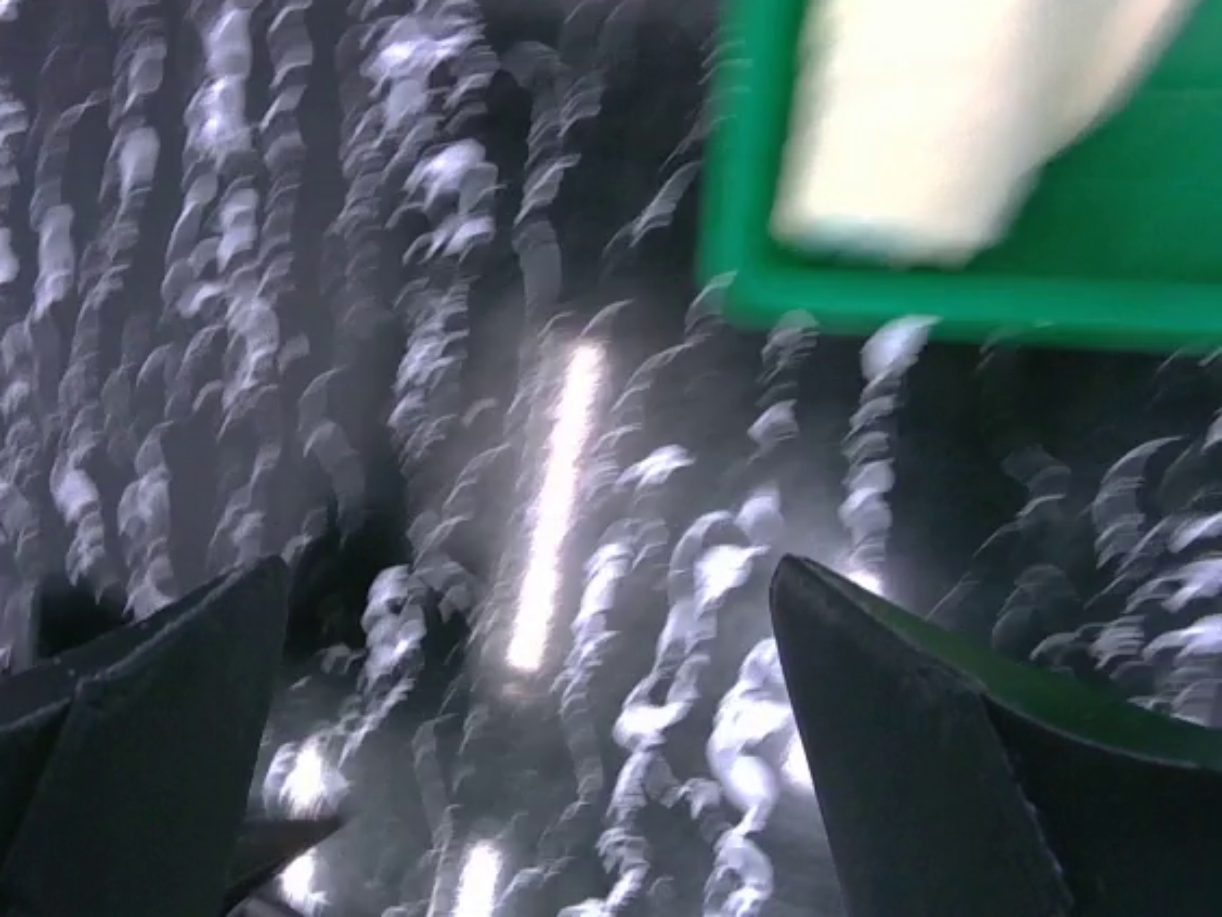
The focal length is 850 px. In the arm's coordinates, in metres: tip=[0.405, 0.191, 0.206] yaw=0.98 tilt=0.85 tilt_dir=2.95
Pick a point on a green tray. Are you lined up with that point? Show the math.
Green tray: at (1108, 261)
Spot straight below the gripper: (739, 464)
Offset right in the picture ≈ 0.116 m
Offset up in the picture ≈ 0.069 m
Picture right, in the arm's axes = (cos(yaw), sin(yaw)) = (cos(0.98), sin(0.98)) = (0.557, 0.830)
Picture up, in the arm's axes = (-sin(yaw), cos(yaw)) = (-0.830, 0.557)
Move = offset right × picture right + offset up × picture up = 0.116 × (0.557, 0.830) + 0.069 × (-0.830, 0.557) = (0.007, 0.135) m
New position = tip + move = (0.405, 0.191) + (0.007, 0.135) = (0.412, 0.326) m
Length of the move = √(0.007² + 0.135²) = 0.135 m
Lined up (within 0.02 m)? 0.135 ≥ 0.02, so no
